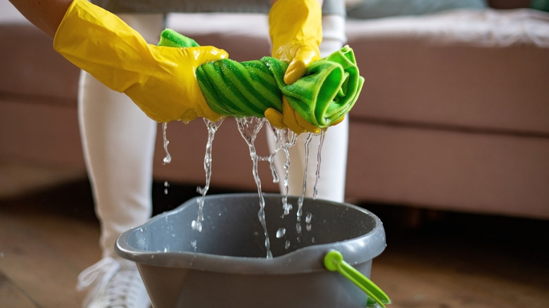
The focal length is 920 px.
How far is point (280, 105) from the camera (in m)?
1.15
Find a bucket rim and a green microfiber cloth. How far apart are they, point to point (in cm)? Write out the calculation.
Bucket rim: pixel (258, 264), depth ≈ 105.1 cm
Green microfiber cloth: pixel (269, 85), depth ≈ 114.1 cm
Gap in the image plane ≈ 21.2 cm
Depth gap = 114.1 − 105.1 = 9.0 cm
Total distance = √(gap in the image plane² + depth gap²) = √(21.2² + 9.0²) = 23.0 cm
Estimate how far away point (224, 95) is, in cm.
115.5
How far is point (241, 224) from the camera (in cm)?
136.0
